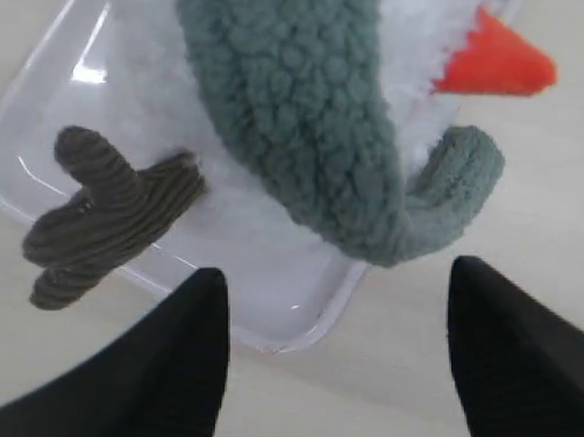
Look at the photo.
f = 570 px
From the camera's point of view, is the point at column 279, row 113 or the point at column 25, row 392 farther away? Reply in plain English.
The point at column 25, row 392, I'd say.
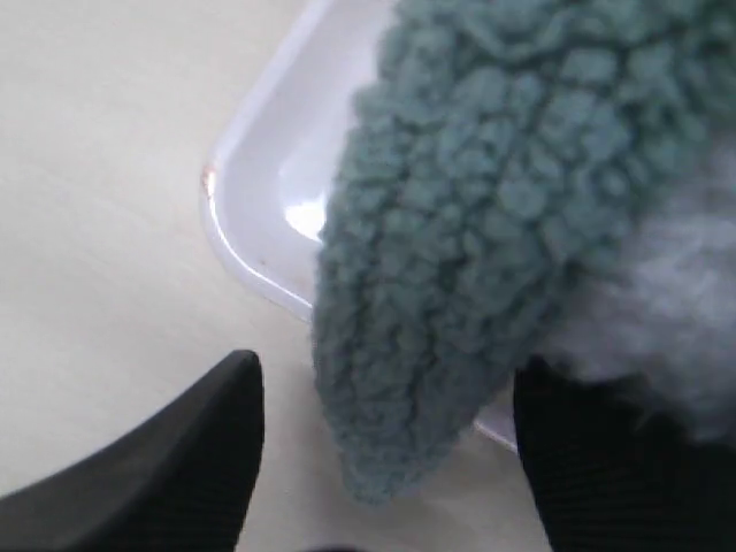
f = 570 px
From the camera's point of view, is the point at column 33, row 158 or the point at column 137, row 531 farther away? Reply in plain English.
The point at column 33, row 158, I'd say.
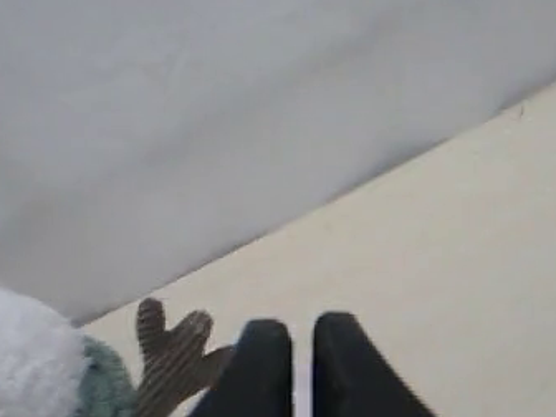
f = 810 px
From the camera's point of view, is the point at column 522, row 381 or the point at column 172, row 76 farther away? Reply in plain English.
The point at column 172, row 76, I'd say.
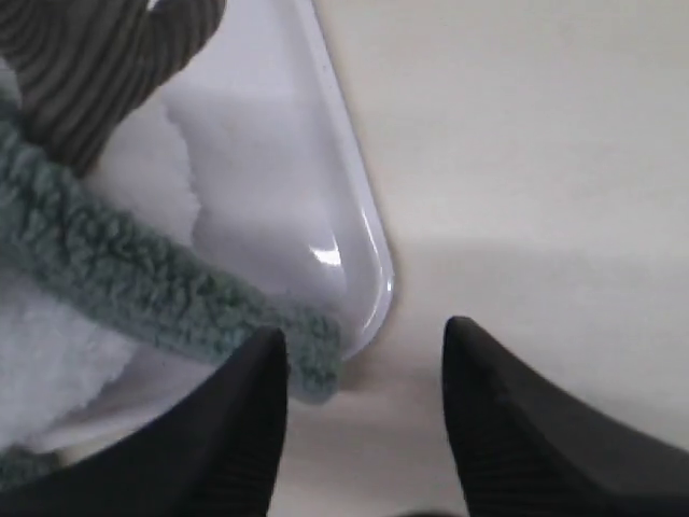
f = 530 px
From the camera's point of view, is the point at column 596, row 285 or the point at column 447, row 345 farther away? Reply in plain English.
The point at column 596, row 285, I'd say.
